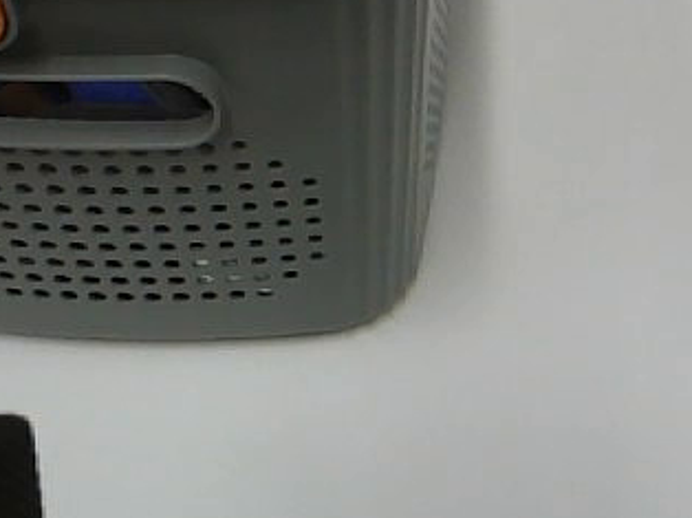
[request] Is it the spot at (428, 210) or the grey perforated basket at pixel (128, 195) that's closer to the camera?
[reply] the grey perforated basket at pixel (128, 195)
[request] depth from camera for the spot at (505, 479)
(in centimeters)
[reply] 39.6 cm
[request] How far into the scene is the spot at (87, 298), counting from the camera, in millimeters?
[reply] 410 mm
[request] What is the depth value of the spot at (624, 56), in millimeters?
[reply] 537 mm
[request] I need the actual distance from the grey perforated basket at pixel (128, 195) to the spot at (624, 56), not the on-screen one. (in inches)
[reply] 11.3 in
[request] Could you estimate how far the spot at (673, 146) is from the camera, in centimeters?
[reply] 49.6 cm
